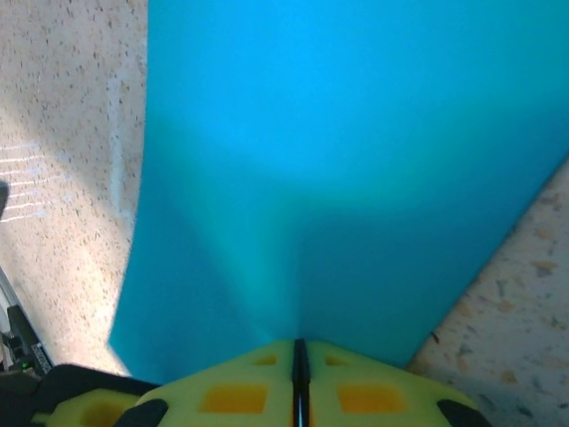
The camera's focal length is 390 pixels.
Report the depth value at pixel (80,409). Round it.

10 cm

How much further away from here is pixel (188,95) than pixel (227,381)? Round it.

4 cm

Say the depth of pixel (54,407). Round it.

10 cm

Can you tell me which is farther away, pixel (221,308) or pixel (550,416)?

pixel (221,308)

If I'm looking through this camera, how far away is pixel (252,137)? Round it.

9 cm

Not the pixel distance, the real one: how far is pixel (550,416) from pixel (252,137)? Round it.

8 cm

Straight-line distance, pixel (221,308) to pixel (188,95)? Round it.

6 cm

